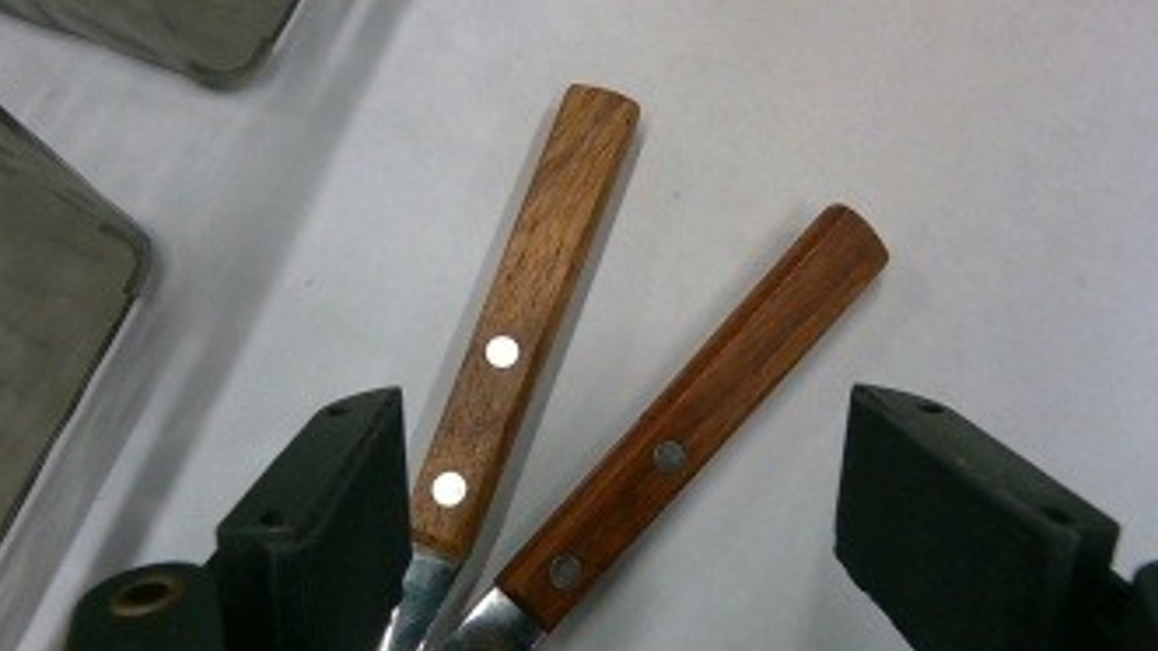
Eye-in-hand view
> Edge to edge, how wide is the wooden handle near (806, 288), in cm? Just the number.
1.4
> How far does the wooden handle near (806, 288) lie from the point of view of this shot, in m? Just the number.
0.144
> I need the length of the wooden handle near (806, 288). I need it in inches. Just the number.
3.8
